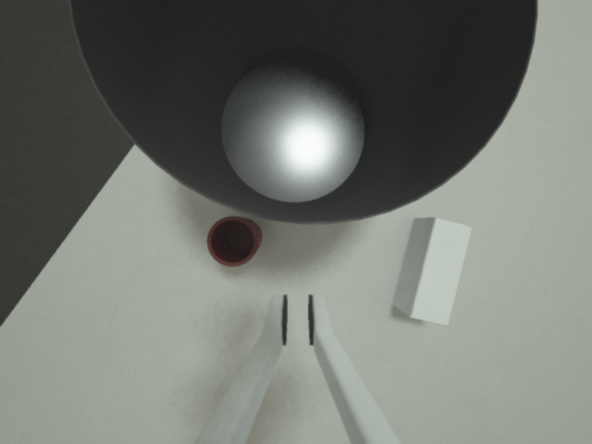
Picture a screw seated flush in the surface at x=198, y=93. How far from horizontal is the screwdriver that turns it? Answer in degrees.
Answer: 12
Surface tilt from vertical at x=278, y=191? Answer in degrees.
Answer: 90
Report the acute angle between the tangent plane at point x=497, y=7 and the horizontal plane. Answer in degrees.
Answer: 90
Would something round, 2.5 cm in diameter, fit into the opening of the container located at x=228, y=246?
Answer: yes
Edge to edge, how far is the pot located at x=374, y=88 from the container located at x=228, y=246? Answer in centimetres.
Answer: 1.2
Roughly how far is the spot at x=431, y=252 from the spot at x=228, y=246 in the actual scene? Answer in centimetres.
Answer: 20.9
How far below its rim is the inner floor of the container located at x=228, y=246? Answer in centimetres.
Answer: 6.5
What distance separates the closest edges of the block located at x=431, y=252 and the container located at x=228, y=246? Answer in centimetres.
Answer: 16.5
